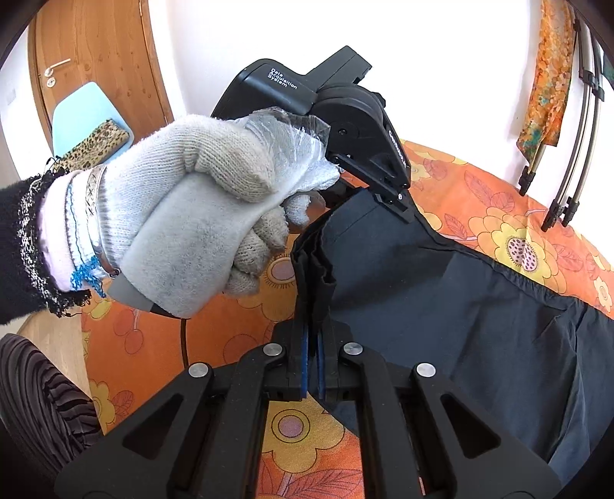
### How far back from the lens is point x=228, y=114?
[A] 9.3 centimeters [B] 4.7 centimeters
[A]

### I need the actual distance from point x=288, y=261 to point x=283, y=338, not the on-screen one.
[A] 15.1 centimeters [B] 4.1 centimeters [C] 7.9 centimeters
[A]

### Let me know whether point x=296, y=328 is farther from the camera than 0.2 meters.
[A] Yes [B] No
[B]

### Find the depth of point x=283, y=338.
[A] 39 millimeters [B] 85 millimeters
[B]

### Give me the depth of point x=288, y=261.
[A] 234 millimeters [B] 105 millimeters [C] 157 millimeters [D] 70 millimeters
[A]

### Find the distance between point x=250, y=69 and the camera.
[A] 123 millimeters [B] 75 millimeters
[B]

